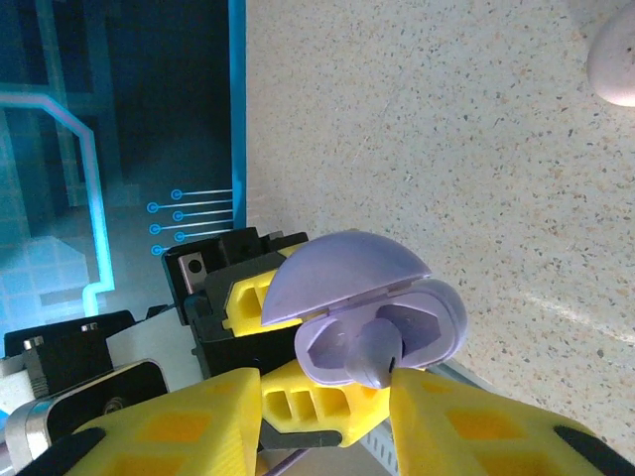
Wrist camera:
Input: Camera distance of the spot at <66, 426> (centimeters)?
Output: approximately 10.9 cm
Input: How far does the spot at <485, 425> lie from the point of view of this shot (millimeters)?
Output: approximately 68 mm
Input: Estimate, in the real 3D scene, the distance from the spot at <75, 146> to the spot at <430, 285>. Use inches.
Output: approximately 23.6 in
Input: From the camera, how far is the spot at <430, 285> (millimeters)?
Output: approximately 97 mm
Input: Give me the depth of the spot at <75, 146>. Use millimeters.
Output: approximately 545 mm
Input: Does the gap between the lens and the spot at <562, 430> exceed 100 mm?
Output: no
